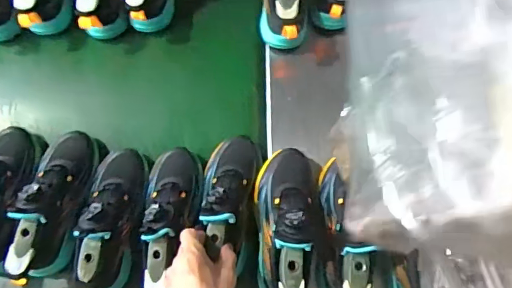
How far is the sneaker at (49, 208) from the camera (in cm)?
64.6
